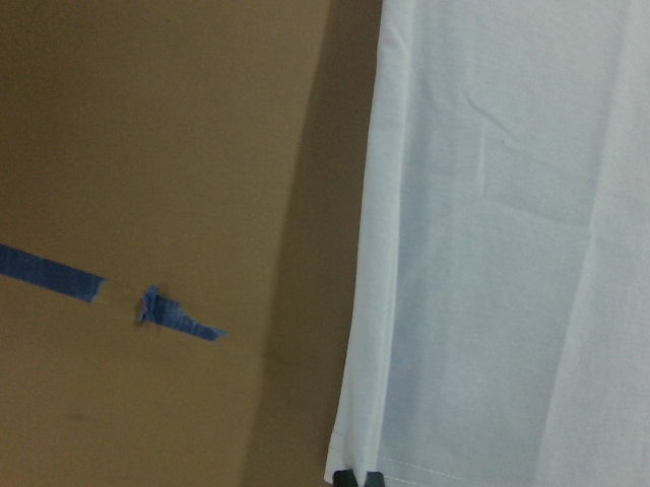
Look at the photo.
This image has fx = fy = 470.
the shirt located at (509, 254) z-depth: 8.4 inches.
farther object (the spot at (237, 459) | the spot at (503, 328)): The spot at (503, 328).
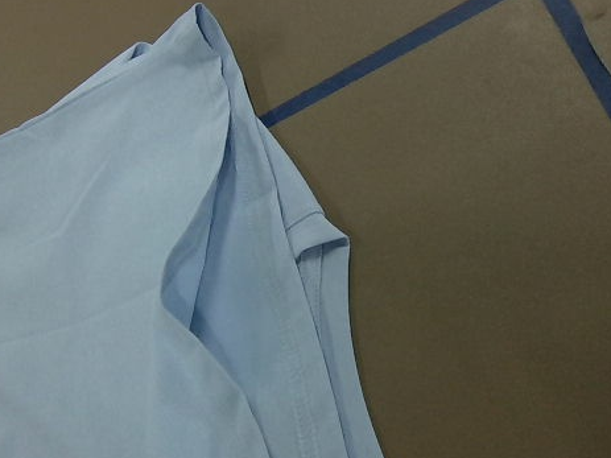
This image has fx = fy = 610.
the shirt located at (57, 333) z-depth: 14.3 inches.
farther object (the spot at (544, 156) | the spot at (144, 287)): The spot at (144, 287).
